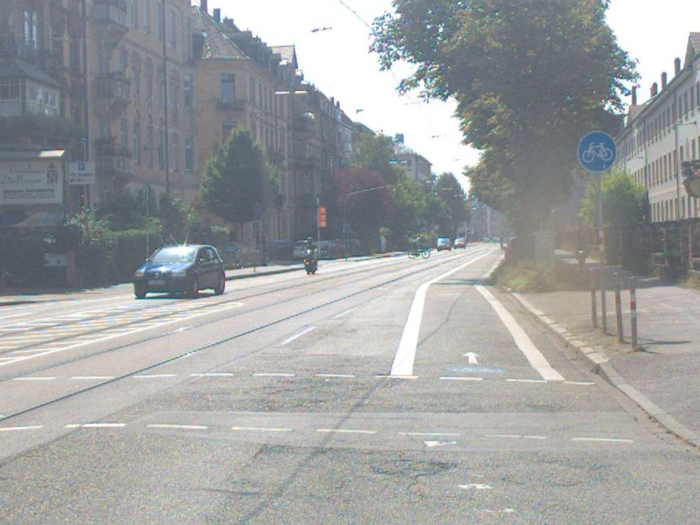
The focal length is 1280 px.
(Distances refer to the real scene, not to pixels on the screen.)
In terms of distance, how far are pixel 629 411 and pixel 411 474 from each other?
391 cm

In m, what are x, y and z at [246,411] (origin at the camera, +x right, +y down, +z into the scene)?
(-0.95, 1.31, 11.91)

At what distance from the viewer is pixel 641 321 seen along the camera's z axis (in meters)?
20.1

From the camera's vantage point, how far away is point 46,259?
45.9m

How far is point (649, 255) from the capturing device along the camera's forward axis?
39.2 m

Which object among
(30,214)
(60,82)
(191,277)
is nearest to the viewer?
(191,277)

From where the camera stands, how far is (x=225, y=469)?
885 centimetres

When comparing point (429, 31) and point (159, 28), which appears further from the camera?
point (159, 28)

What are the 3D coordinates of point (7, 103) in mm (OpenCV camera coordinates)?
(-14013, -6225, 52935)

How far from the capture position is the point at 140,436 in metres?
10.4

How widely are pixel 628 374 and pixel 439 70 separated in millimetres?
39803

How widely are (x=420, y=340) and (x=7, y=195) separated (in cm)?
3050

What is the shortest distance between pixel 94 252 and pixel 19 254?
2907 millimetres

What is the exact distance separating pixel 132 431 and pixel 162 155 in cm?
7066

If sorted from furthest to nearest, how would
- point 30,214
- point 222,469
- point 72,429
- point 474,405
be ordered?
point 30,214 → point 474,405 → point 72,429 → point 222,469

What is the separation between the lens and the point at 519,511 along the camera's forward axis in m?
7.49

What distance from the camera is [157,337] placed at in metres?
21.2

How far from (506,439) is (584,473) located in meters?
1.48

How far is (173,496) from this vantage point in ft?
26.0

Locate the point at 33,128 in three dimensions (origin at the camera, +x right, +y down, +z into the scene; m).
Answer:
(-12.75, -5.16, 52.16)

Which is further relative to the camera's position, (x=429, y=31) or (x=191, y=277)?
(x=429, y=31)

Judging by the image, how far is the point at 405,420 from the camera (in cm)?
1096

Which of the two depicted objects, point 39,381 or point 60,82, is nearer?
point 39,381
